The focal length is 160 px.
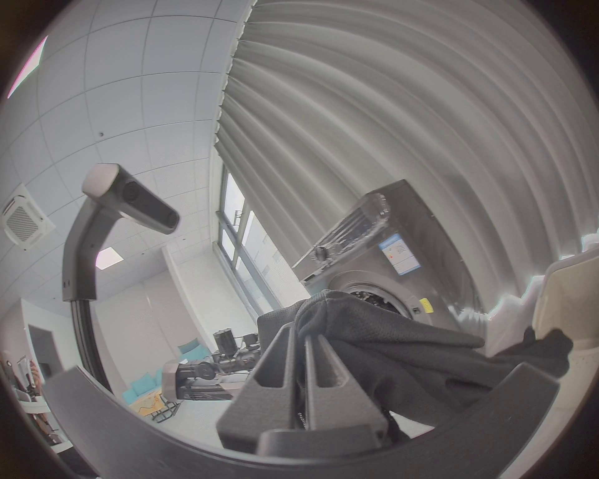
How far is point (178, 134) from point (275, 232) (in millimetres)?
1780

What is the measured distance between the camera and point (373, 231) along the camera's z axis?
0.418 metres

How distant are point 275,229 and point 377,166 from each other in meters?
1.021

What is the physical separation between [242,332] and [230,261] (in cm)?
176.7

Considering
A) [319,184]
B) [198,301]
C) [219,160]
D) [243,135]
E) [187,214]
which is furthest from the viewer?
[198,301]

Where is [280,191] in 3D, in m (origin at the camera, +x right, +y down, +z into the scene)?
(-0.157, -0.394, 1.298)

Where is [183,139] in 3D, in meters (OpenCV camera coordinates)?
(-1.498, -1.287, 1.603)

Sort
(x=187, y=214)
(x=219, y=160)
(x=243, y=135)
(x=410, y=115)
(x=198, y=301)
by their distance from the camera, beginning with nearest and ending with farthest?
(x=410, y=115), (x=243, y=135), (x=219, y=160), (x=187, y=214), (x=198, y=301)

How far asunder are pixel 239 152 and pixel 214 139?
89.9 cm

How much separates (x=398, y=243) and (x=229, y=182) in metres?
2.818

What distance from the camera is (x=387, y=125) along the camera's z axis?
0.625 m

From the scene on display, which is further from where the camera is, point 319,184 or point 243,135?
point 243,135

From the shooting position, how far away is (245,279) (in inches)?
142.52

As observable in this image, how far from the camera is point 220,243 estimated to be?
400.6 centimetres

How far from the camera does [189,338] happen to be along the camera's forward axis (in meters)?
2.917

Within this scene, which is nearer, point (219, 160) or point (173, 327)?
point (219, 160)

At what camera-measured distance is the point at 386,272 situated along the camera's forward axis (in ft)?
1.448

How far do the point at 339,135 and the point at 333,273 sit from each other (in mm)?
765

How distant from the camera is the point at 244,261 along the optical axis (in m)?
3.016

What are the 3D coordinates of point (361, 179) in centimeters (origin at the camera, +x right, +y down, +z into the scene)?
(33.6, -32.7, 82.2)

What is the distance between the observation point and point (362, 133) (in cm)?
67.9

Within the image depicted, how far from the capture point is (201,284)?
3.577 metres

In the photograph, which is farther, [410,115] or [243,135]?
[243,135]
